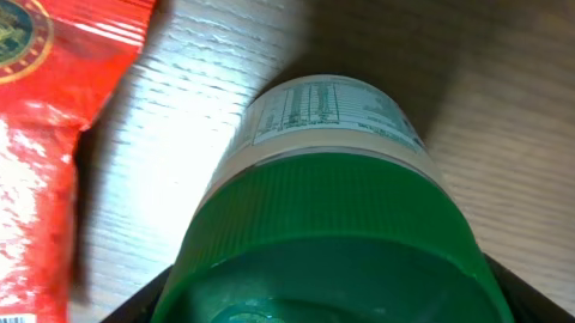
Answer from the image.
> Point to a printed label, then give the depth in m. It may not be in the frame, in which case answer "can't see it".
(322, 117), 0.088m
> Is there a green cap in view? Reply YES or NO.
YES
